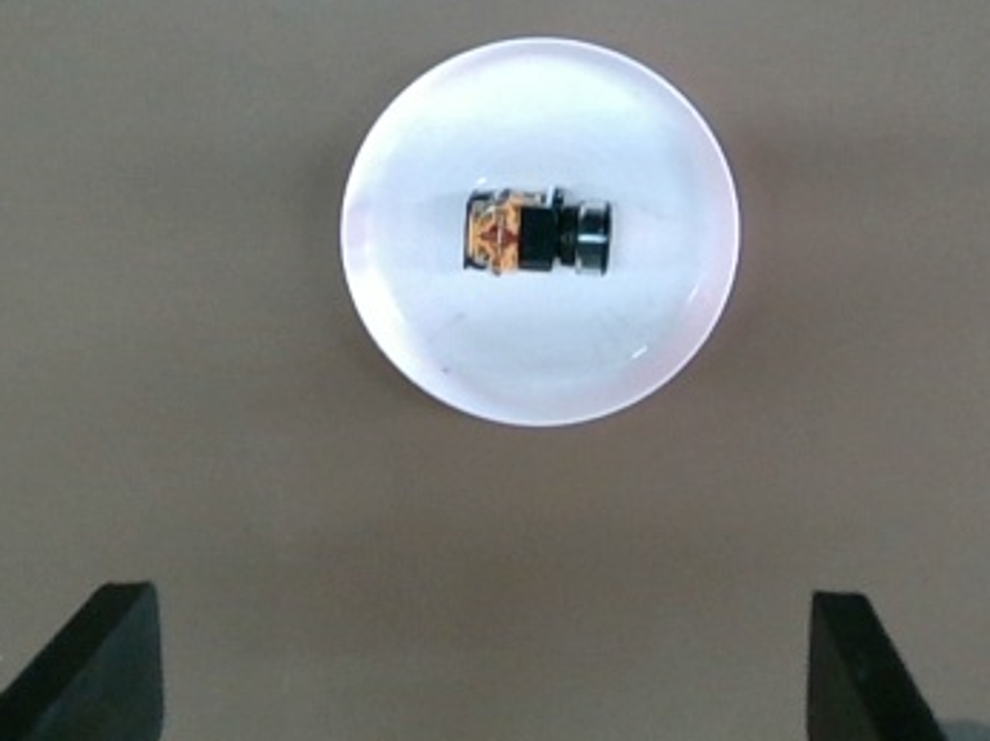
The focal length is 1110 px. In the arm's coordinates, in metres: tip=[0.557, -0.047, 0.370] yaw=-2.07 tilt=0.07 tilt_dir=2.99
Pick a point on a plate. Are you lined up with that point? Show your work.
Plate: at (525, 347)
Spot straight below the gripper: (517, 209)
Offset right in the picture ≈ 0.003 m
Offset up in the picture ≈ -0.074 m
Picture right, in the arm's axes = (cos(yaw), sin(yaw)) = (cos(-2.07), sin(-2.07)) = (-0.479, -0.878)
Picture up, in the arm's axes = (-sin(yaw), cos(yaw)) = (0.878, -0.479)
Move = offset right × picture right + offset up × picture up = 0.003 × (-0.479, -0.878) + (-0.074) × (0.878, -0.479) = (-0.066, 0.033) m
Target = tip + move = (0.557, -0.047) + (-0.066, 0.033) = (0.491, -0.014) m
Length of the move = √((-0.066)² + 0.033²) = 0.074 m
Lined up (within 0.02 m)? 0.074 ≥ 0.02, so no
